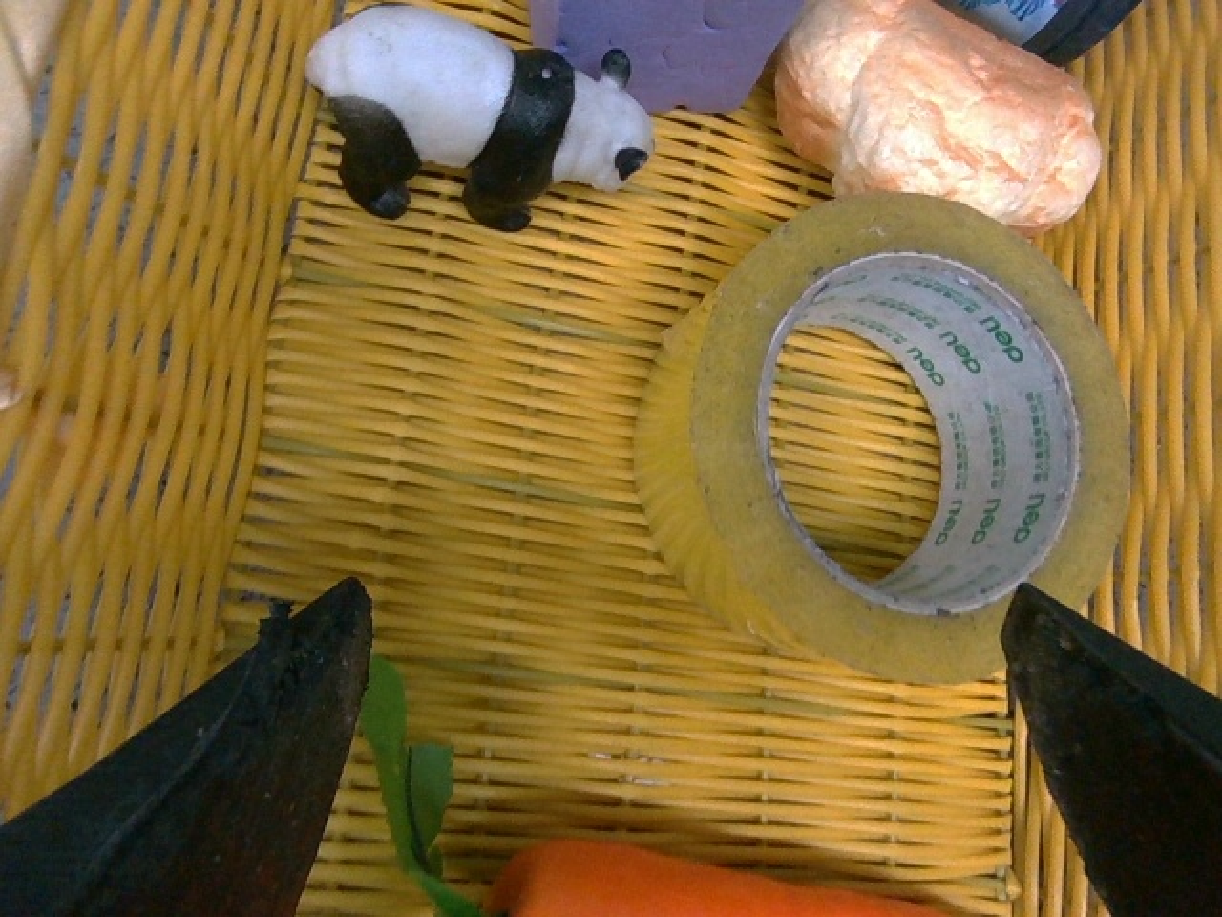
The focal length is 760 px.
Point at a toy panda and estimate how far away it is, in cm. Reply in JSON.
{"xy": [478, 115], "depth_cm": 16.5}
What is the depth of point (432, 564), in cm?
18.5
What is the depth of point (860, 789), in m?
0.20
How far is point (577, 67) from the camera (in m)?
0.19
